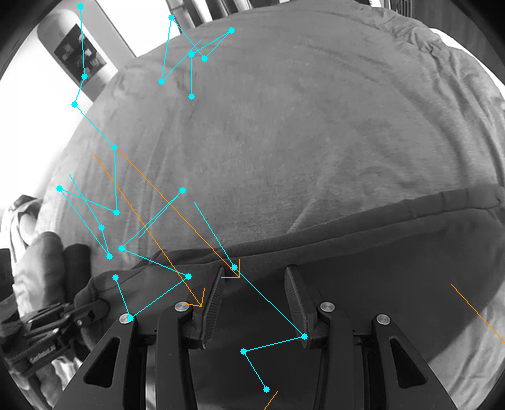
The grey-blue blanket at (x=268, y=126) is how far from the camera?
20.7 cm
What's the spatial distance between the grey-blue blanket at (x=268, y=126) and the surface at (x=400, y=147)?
15.3 cm
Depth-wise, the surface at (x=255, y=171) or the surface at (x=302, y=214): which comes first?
the surface at (x=302, y=214)
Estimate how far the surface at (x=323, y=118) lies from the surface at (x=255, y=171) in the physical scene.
10.4 cm
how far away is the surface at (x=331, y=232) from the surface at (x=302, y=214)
3.2 cm
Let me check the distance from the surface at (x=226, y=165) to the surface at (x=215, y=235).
7.6 cm
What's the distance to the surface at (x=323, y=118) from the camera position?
19.4 cm
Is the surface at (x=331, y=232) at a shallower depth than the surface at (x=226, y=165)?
yes
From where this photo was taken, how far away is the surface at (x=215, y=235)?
17.6 cm
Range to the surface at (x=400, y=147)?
16.0 cm
